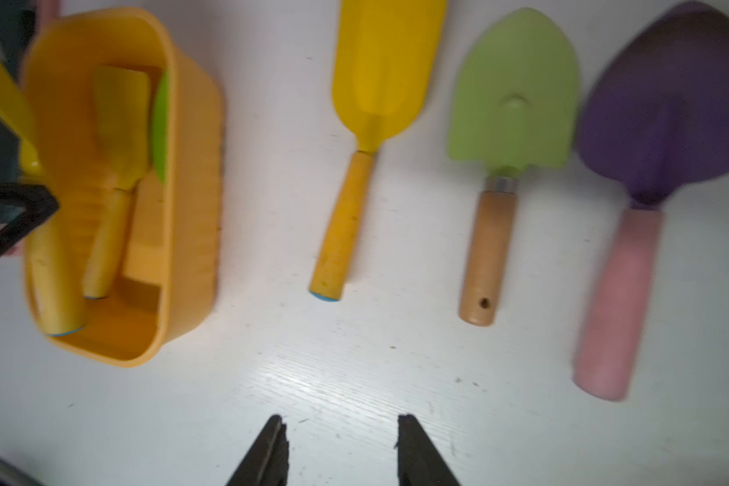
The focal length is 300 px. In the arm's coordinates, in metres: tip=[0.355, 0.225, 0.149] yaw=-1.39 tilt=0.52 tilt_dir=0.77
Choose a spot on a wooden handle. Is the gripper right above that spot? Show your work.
Wooden handle: pixel (338, 242)
Going straight down, the gripper lands at: (393, 327)
Error right in the picture ≈ -0.035 m
Error up in the picture ≈ 0.059 m
Picture right, in the arm's axes = (cos(yaw), sin(yaw)) = (cos(-1.39), sin(-1.39)) = (0.180, -0.984)
Picture up, in the arm's axes = (-sin(yaw), cos(yaw)) = (0.984, 0.180)
Move = error right × picture right + error up × picture up = -0.035 × (0.180, -0.984) + 0.059 × (0.984, 0.180) = (0.052, 0.045) m
Target = tip + move = (0.355, 0.225) + (0.052, 0.045) = (0.407, 0.270) m
Length of the move = √(0.052² + 0.045²) = 0.069 m
Lined up (within 0.02 m)? 0.069 ≥ 0.02, so no
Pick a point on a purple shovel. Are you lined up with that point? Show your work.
Purple shovel: pixel (669, 119)
Going straight down, the gripper lands at: (393, 327)
Error right in the picture ≈ 0.147 m
Error up in the picture ≈ 0.121 m
Picture right, in the arm's axes = (cos(yaw), sin(yaw)) = (cos(-1.39), sin(-1.39)) = (0.180, -0.984)
Picture up, in the arm's axes = (-sin(yaw), cos(yaw)) = (0.984, 0.180)
Move = error right × picture right + error up × picture up = 0.147 × (0.180, -0.984) + 0.121 × (0.984, 0.180) = (0.146, -0.123) m
Target = tip + move = (0.355, 0.225) + (0.146, -0.123) = (0.501, 0.102) m
Length of the move = √(0.146² + (-0.123)²) = 0.191 m
Lined up (within 0.02 m)? 0.191 ≥ 0.02, so no
